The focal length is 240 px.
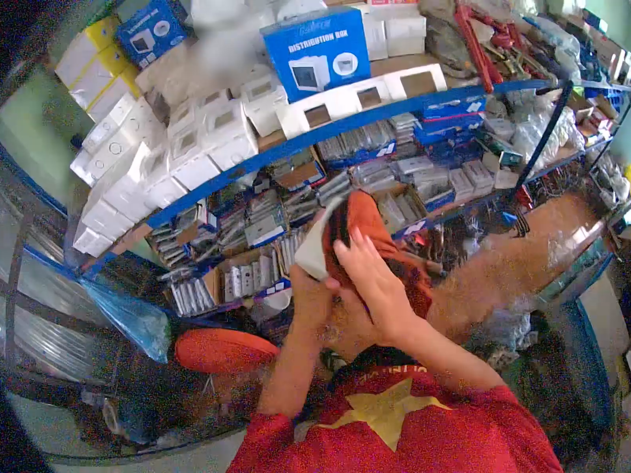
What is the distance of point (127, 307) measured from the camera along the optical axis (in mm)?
592

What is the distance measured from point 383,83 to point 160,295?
3.011 ft

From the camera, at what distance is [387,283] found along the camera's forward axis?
25.9 cm

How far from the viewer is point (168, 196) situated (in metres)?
0.371

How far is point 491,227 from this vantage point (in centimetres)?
115.6

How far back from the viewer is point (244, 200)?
937 mm

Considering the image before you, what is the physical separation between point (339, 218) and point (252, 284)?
2.310 feet

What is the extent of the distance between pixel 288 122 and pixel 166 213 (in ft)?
0.970

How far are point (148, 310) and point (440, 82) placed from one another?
39.57 inches

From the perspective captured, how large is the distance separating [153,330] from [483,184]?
1268 mm

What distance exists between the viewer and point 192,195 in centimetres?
39.3

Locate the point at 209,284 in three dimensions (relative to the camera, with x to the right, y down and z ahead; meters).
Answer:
(-0.396, 0.177, 0.830)

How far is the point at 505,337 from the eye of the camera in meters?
0.749

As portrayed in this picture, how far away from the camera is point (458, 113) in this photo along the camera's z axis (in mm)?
737

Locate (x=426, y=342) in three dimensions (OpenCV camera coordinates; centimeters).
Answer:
(13.7, 13.6, 26.3)

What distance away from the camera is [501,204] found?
115.6 cm

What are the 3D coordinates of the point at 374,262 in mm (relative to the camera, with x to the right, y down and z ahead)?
(66, 29, 267)
